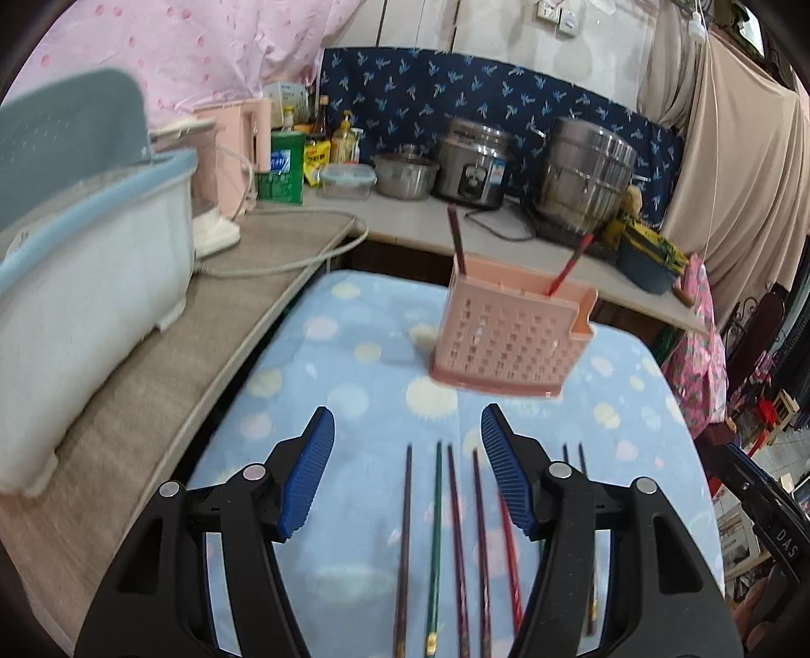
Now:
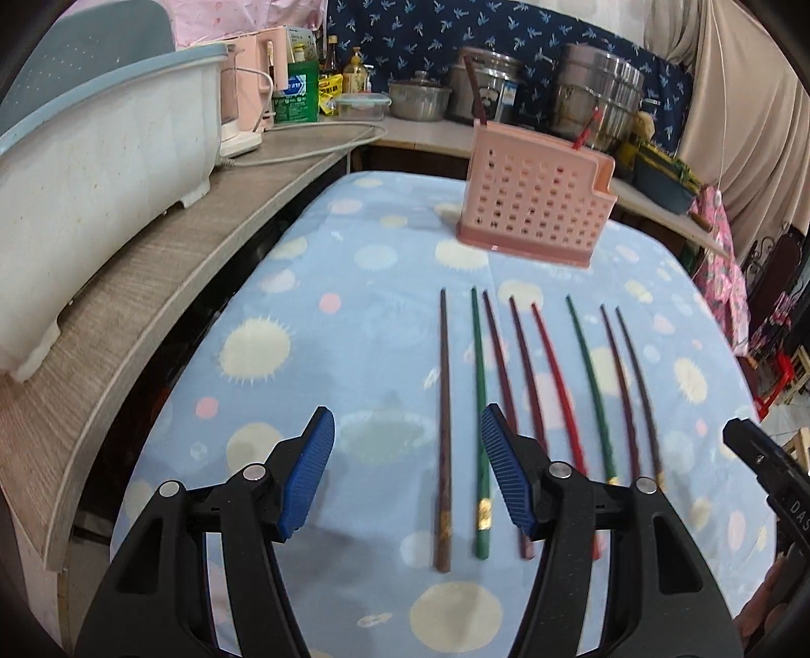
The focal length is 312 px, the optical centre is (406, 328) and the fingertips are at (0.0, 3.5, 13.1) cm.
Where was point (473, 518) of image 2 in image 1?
[423, 645]
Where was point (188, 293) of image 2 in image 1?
[175, 456]
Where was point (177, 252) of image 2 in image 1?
[158, 400]
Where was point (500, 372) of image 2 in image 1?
[455, 531]
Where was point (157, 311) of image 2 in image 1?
[150, 476]
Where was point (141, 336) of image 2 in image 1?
[140, 500]
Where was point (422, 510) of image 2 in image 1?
[383, 637]
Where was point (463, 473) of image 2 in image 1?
[417, 613]
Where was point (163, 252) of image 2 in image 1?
[145, 395]
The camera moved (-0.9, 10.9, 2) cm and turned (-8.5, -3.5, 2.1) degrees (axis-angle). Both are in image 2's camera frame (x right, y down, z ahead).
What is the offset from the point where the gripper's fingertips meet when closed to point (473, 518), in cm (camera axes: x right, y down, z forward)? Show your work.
Match in image 1: (423, 645)
Lens distortion: too large to triangulate
Depth ~ 16.2 cm
Right of the camera ~ 4.1 cm
Down from the camera ~ 11.6 cm
From the fingertips = (right, down, depth) - fingertips = (4.1, 11.6, 16.2) - (0.0, 3.5, 13.1) = (4.1, 8.1, 3.1) cm
Would the fingertips close on that exact spot? no
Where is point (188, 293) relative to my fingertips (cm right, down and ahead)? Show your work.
Match in image 1: (175, 456)
Lens distortion: too large to triangulate
Depth ~ 19.4 cm
Right of the camera ~ -16.6 cm
Down from the camera ~ -2.7 cm
From the fingertips = (right, down, depth) - fingertips = (-16.6, -2.7, 19.4) - (0.0, 3.5, 13.1) = (-16.6, -6.2, 6.3) cm
Would the fingertips close on that exact spot? no
